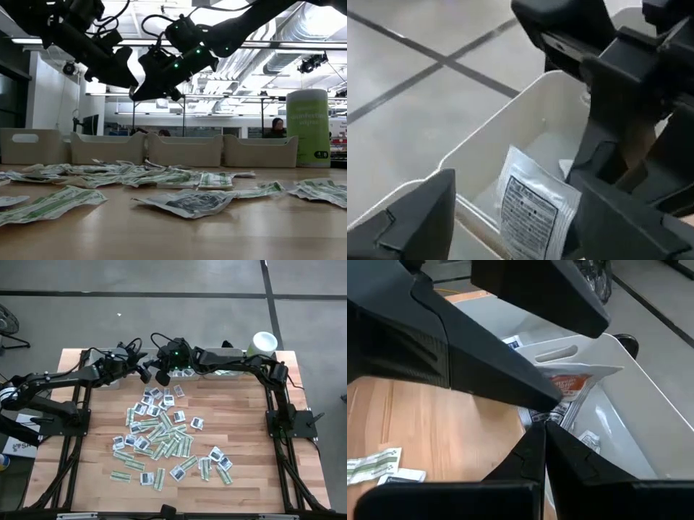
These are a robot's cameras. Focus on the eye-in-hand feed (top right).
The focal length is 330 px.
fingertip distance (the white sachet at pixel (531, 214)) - 0.009 meters
